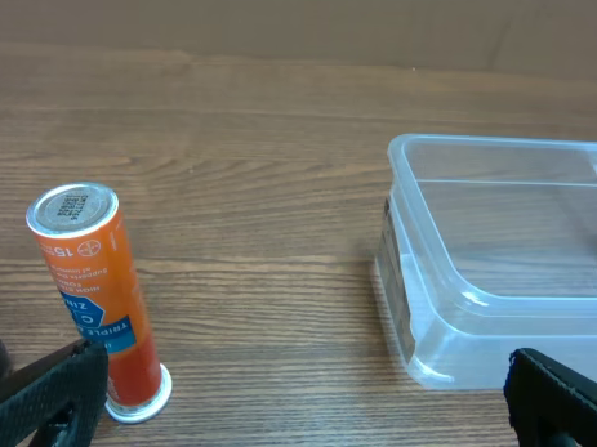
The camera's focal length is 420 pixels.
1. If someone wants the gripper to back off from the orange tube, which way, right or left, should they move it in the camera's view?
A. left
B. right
B
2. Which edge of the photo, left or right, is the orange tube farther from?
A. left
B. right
B
